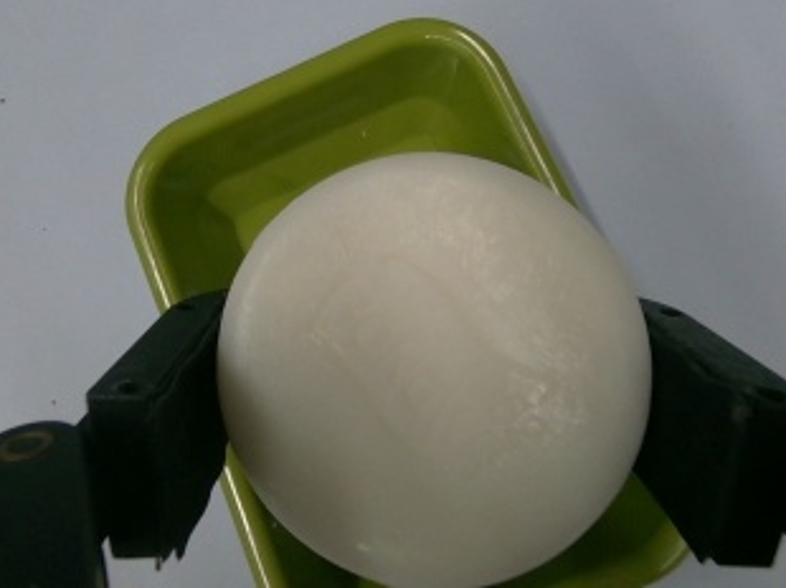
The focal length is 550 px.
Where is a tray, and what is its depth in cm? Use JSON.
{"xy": [406, 89], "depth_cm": 13.6}
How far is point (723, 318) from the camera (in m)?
0.14
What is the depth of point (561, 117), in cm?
15.4
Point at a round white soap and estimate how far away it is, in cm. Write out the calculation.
Pixel: (434, 340)
Edge pixels: (219, 370), (647, 370)
Size in pixels = 647 − 219 = 428 px
True size ≈ 5.9 cm
Distance from the camera = focal length × true size ÷ size in pixels = 550 × 5.9 ÷ 428 = 7.6 cm
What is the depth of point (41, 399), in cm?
15.7
